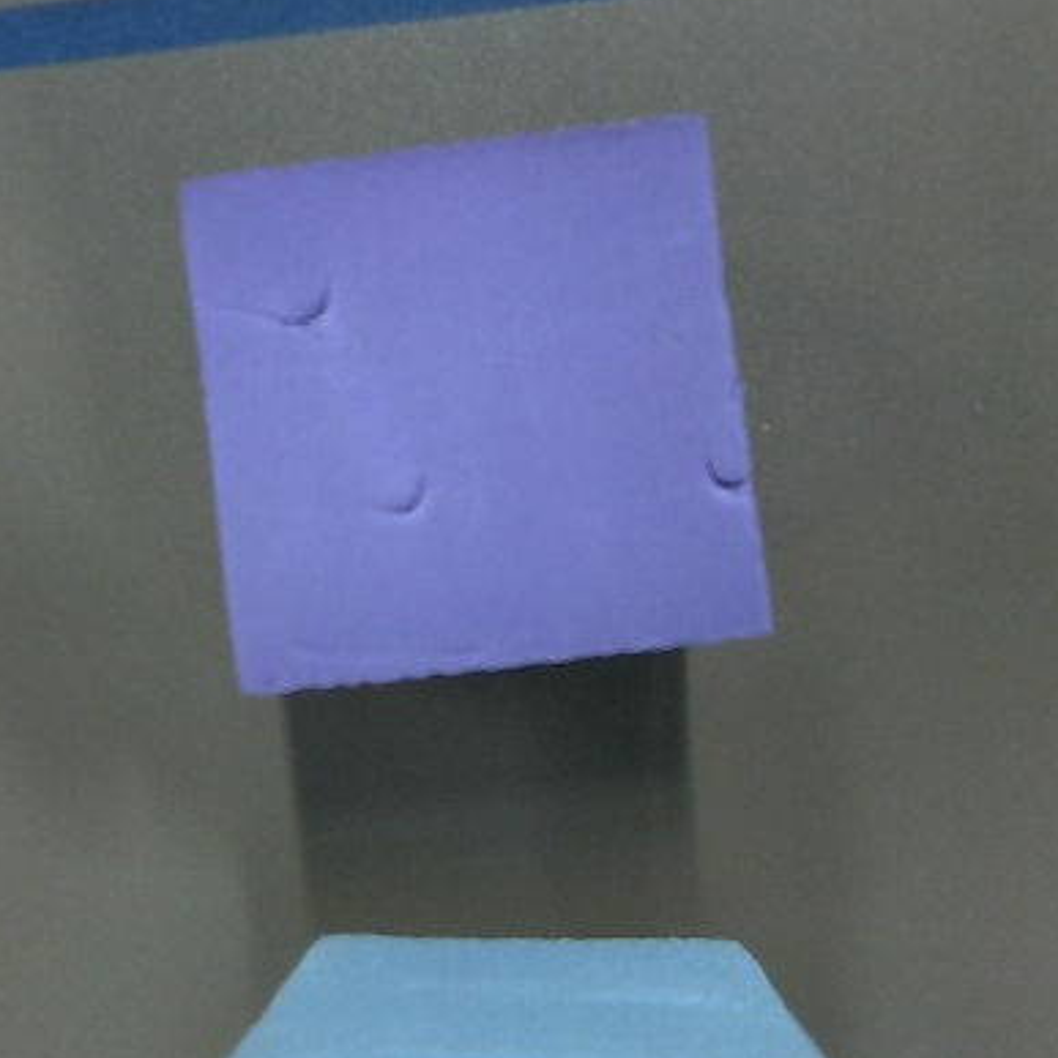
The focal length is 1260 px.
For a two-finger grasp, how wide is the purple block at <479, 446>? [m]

0.060m.

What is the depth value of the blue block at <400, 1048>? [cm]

13.1cm.

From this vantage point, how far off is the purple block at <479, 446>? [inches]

5.6in.

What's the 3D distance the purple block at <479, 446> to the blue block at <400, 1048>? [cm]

6.4cm.

